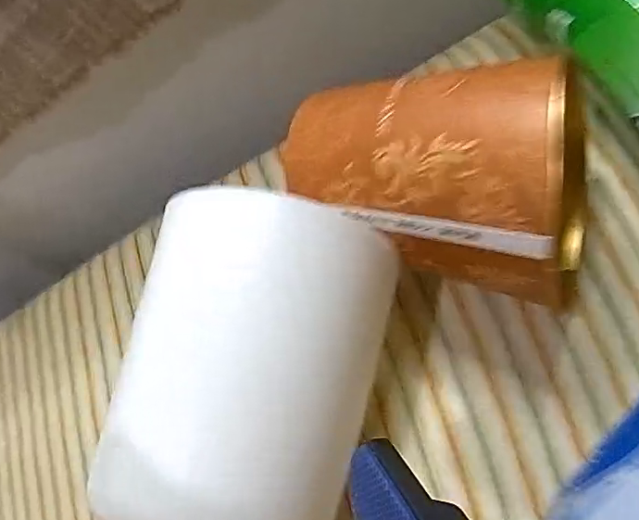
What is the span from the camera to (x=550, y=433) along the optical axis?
0.525 ft

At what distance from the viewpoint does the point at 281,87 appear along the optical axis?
26.7cm

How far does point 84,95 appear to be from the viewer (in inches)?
8.91

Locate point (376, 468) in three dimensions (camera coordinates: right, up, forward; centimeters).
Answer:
(1.3, -4.0, 10.6)

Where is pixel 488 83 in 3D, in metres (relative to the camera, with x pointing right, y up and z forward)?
(0.046, 0.045, 0.139)

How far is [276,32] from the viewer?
24.0 centimetres

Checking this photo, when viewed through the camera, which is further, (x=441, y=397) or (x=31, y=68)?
(x=31, y=68)

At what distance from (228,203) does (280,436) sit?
0.194ft

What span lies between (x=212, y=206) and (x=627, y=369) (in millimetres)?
136

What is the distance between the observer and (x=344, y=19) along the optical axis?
0.811 feet

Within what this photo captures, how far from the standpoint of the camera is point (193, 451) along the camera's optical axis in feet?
0.413

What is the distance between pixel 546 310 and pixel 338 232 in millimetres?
80

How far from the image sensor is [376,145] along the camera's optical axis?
6.03 inches

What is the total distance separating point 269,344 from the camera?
0.133 metres

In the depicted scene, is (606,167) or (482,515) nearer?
(482,515)

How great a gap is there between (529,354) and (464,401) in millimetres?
26

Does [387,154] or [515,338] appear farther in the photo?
[515,338]

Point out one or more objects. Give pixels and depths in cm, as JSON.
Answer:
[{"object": "white cup", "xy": [239, 381], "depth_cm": 13.0}]
